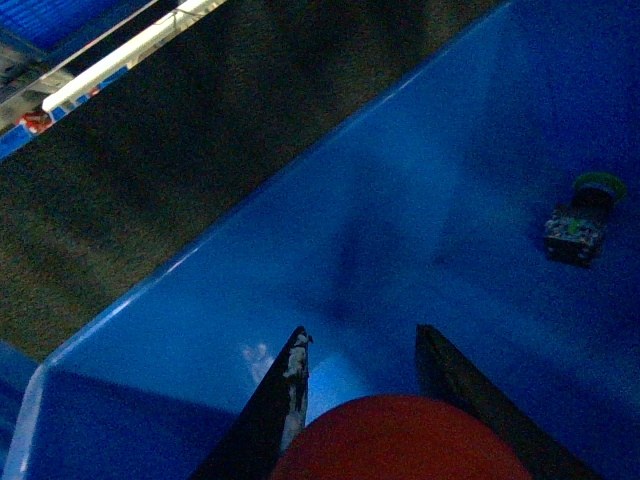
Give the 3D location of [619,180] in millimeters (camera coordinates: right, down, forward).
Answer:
(242, -57, 327)

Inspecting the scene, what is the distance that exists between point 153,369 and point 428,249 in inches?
9.09

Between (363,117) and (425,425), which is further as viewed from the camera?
(363,117)

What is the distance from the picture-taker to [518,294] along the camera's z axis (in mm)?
308

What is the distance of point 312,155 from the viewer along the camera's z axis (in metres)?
0.253

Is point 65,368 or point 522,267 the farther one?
point 522,267

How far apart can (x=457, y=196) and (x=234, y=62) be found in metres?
0.202

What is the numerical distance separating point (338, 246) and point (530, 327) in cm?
15.1

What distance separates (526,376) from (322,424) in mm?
249

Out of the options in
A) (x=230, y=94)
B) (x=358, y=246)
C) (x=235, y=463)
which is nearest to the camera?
(x=235, y=463)

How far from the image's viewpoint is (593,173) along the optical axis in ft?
1.083

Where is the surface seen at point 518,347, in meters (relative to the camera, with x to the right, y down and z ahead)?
(0.137, 0.070, 0.283)

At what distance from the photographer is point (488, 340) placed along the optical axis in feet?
0.972

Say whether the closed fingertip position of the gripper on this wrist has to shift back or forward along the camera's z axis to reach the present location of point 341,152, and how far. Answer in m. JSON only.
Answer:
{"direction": "forward", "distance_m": 0.161}

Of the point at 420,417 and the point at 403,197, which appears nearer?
the point at 420,417

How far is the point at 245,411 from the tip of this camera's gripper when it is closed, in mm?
38

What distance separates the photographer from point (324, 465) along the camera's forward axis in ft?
0.188

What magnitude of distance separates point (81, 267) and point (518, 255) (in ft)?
1.022

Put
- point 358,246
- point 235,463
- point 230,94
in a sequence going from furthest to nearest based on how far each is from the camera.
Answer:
point 358,246 > point 230,94 > point 235,463

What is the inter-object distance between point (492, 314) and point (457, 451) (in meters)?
0.268

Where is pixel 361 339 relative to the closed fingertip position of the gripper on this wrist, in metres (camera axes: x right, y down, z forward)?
(0.019, 0.049, 0.219)

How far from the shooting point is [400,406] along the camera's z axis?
0.222 feet

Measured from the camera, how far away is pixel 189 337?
0.272 m

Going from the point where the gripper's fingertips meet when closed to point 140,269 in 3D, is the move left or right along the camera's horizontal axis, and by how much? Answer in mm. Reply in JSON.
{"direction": "left", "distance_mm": 121}

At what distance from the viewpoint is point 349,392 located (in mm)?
335

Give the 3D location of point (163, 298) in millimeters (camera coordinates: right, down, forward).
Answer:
(-104, 32, 258)

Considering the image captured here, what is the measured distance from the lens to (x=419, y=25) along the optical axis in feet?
0.918
